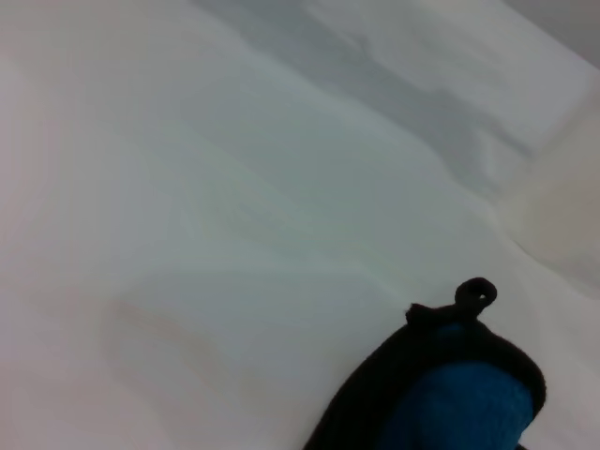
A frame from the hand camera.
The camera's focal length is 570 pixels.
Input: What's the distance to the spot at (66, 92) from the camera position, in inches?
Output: Around 8.4 inches
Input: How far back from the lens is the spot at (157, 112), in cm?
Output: Around 23.1 centimetres
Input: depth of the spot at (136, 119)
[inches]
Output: Around 8.8 inches
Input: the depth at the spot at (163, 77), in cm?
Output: Around 24.4 centimetres
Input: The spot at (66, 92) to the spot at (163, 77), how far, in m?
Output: Around 0.044 metres
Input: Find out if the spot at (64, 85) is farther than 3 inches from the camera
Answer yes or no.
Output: Yes
